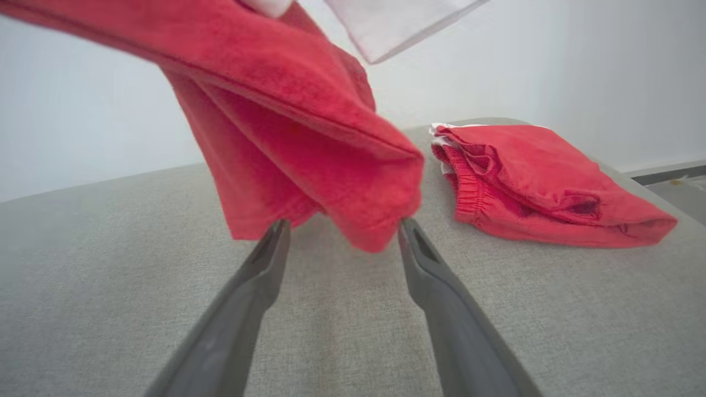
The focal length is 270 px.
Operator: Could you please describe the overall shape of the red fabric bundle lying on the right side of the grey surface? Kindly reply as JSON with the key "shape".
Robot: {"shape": "roughly triangular, tapering to the right"}
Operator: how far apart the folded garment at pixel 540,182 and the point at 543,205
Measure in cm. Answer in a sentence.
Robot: The folded garment at pixel 540,182 and the point at 543,205 sit about 1.8 cm from each other.
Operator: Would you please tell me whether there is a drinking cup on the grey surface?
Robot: No, there isn't.
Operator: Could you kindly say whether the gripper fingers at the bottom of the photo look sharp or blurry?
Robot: They look blurry.
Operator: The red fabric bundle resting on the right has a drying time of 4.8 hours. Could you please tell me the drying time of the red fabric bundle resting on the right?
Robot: 4.8 hours
